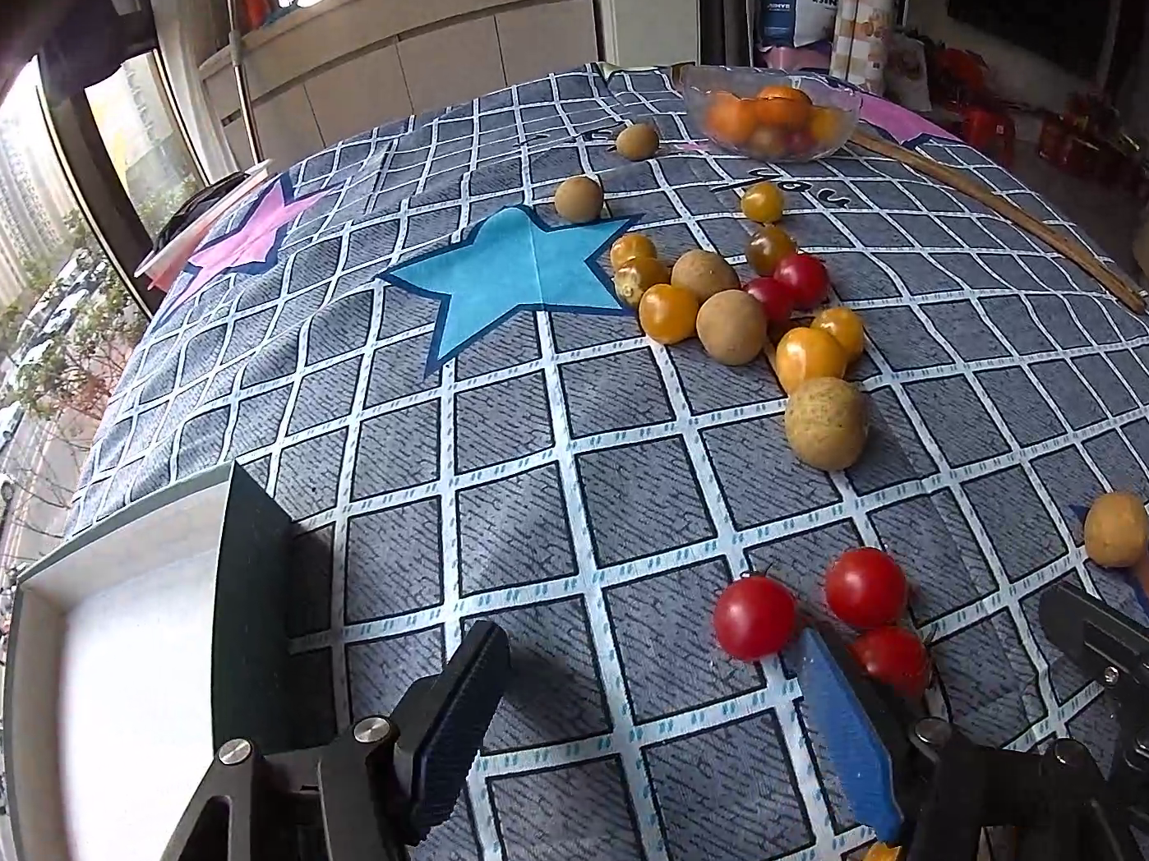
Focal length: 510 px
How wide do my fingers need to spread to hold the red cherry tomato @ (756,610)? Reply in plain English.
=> The red cherry tomato @ (756,610) has a width of 1.9 centimeters.
